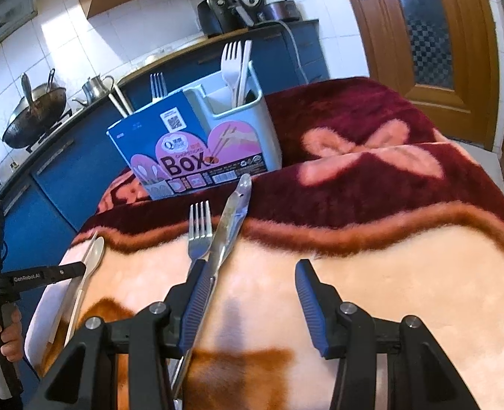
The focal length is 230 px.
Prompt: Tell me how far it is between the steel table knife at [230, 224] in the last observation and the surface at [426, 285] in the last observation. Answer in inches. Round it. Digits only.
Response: 6

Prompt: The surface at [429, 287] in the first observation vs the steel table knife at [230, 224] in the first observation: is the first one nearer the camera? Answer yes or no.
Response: yes

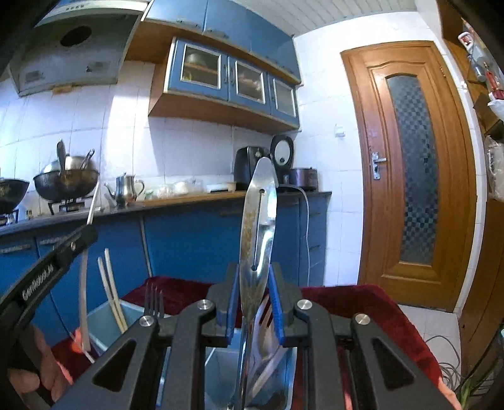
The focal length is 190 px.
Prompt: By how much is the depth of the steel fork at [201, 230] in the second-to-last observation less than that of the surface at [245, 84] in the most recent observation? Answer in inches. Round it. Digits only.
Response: 32

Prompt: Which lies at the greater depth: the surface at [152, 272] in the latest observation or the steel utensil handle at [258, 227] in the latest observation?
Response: surface at [152, 272] in the latest observation

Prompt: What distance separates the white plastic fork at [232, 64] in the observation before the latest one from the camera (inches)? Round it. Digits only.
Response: 9

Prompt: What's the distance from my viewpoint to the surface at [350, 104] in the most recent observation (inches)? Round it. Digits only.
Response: 43

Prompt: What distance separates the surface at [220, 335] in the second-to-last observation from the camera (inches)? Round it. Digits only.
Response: 5

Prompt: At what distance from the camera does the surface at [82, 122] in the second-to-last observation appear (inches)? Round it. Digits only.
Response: 20

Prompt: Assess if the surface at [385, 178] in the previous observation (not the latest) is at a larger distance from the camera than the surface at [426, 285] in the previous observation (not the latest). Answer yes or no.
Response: yes

